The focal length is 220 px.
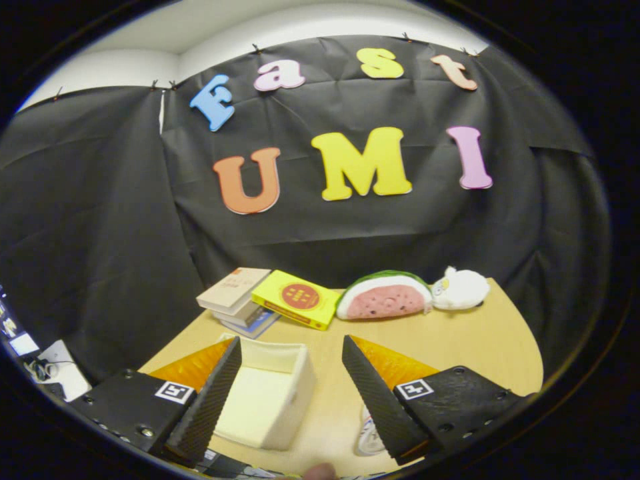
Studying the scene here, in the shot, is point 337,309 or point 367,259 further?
point 367,259

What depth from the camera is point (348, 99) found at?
68.0 cm

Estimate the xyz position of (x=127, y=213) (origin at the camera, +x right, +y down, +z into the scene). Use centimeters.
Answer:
(-82.8, -14.0, 64.0)

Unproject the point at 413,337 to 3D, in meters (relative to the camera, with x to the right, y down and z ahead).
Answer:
(0.272, 0.308, 0.500)

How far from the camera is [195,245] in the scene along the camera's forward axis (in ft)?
3.193

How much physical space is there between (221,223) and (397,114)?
3.116 feet

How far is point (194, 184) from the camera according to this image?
0.875 meters

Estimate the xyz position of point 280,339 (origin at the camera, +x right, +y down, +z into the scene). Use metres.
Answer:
(-0.110, 0.336, 0.564)

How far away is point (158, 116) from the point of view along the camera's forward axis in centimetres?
70.6

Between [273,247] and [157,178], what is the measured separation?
71.4 cm

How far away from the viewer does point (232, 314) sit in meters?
0.574

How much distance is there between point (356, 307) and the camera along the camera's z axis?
0.592 m

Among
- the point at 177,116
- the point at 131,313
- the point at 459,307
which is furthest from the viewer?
the point at 177,116

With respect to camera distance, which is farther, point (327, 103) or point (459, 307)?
point (327, 103)

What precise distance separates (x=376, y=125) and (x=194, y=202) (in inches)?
35.64

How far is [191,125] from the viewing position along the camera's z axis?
802 mm

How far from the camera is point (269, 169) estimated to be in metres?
0.834

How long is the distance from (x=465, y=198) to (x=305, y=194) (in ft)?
2.216

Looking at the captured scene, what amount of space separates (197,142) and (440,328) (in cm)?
133.2

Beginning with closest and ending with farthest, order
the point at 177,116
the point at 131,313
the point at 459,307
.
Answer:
the point at 459,307
the point at 131,313
the point at 177,116

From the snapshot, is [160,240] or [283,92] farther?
[160,240]

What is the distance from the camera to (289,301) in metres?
0.630

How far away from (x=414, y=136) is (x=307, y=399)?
99.1cm
